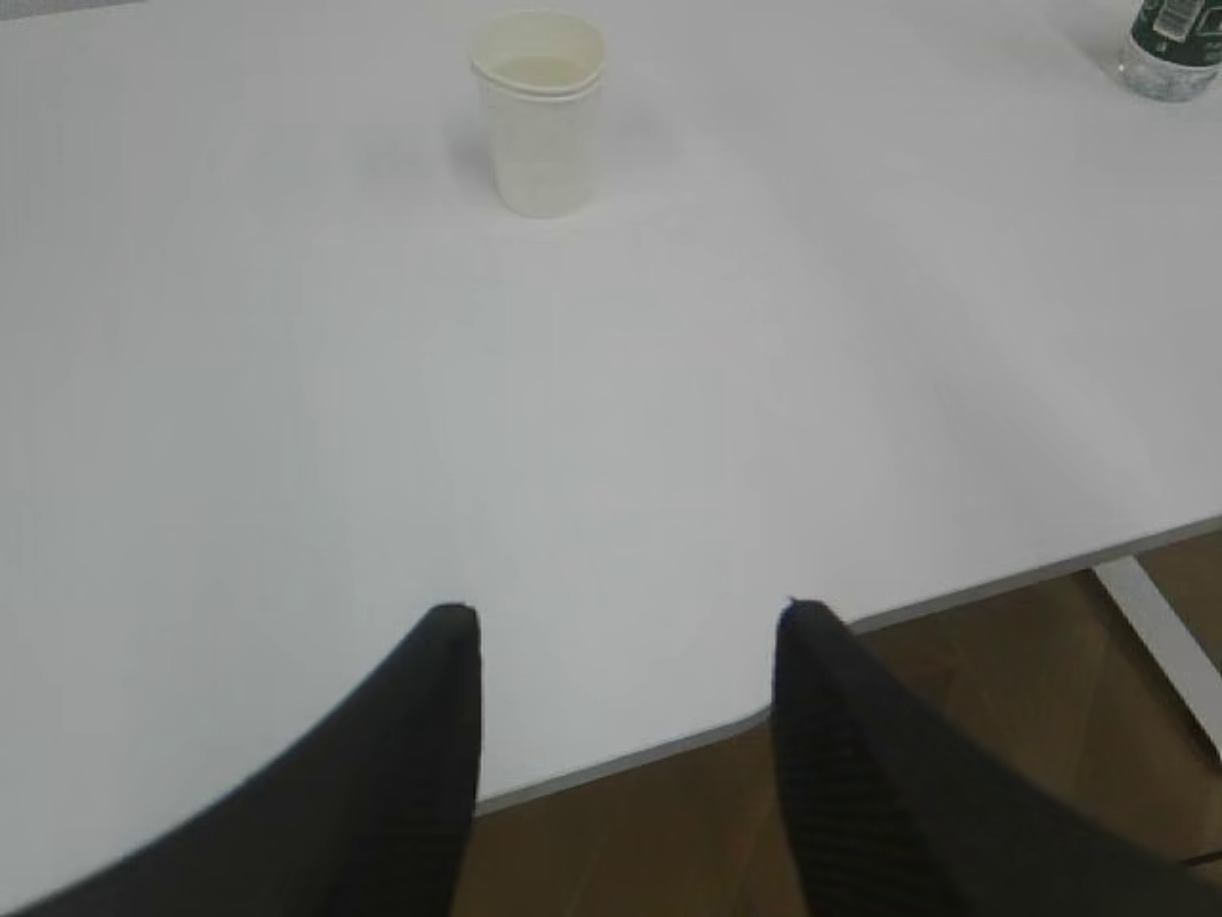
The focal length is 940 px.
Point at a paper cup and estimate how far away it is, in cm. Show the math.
Position in the image: (537, 62)
Edge pixels: (487, 114), (594, 114)
Apparent size = 594 − 487 = 107 px
Actual size ≈ 5.5 cm
Depth = focal length × actual size ÷ apparent size = 940 × 5.5 ÷ 107 = 48.3 cm
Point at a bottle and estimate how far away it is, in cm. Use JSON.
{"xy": [1173, 48], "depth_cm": 59.0}
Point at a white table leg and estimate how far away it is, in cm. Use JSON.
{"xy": [1194, 677], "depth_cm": 115.4}
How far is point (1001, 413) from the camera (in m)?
0.451
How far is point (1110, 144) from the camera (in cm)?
58.7
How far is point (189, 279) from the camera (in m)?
0.499
